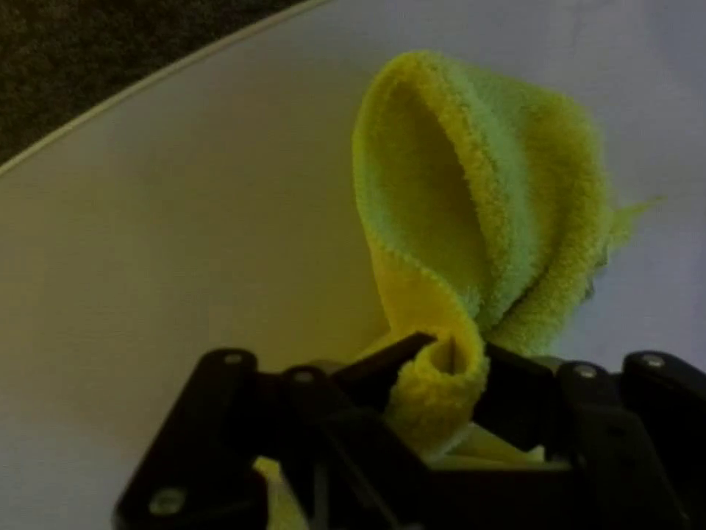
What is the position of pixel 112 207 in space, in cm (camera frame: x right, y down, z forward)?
(-9.1, -2.1, 19.9)

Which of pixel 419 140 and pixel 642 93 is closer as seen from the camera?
pixel 419 140

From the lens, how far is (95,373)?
0.734 ft

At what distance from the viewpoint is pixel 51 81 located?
2.751 feet

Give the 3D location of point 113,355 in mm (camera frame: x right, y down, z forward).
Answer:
(-100, 38, 221)

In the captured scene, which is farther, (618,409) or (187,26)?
(187,26)

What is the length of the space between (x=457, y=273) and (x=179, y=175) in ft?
0.351

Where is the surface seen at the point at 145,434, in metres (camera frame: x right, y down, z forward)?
(-0.093, 0.076, 0.238)

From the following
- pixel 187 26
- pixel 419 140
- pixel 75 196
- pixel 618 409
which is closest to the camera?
pixel 618 409

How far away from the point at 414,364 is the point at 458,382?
0.011 metres

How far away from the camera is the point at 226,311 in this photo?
8.66 inches

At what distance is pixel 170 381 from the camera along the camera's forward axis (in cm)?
22.9

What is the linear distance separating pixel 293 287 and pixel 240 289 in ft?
0.071

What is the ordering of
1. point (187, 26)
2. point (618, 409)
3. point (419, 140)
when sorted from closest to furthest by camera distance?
1. point (618, 409)
2. point (419, 140)
3. point (187, 26)

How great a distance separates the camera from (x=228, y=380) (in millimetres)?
115

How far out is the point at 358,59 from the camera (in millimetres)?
192

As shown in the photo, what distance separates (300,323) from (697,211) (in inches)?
6.75

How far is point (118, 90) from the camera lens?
0.857 metres

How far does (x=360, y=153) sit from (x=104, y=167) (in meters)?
0.095

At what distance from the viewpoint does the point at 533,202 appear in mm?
180

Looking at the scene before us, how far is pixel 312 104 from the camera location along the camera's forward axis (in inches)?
7.67

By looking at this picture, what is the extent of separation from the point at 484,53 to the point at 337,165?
66 mm

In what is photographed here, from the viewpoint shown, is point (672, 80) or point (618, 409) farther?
point (672, 80)
